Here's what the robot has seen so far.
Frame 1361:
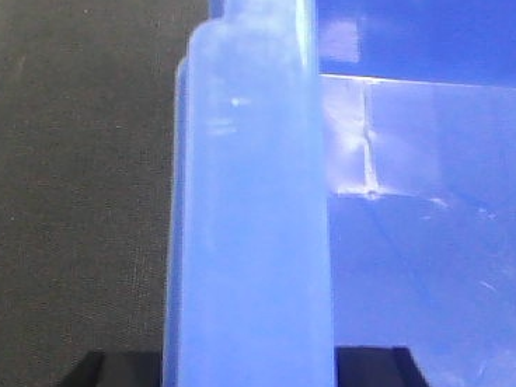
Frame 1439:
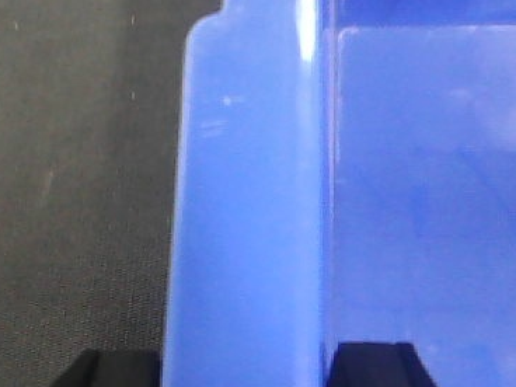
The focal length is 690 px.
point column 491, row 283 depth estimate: 268 millimeters
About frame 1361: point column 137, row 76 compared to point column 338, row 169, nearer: point column 338, row 169
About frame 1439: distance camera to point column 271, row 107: 100 millimeters
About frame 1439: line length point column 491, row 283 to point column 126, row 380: 205 millimeters
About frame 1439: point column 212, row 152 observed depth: 97 millimeters
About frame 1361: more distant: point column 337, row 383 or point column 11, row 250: point column 11, row 250
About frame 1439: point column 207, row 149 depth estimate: 98 millimeters
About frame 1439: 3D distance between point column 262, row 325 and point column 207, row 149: 26 millimeters
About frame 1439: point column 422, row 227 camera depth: 276 millimeters
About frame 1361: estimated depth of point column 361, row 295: 289 millimeters
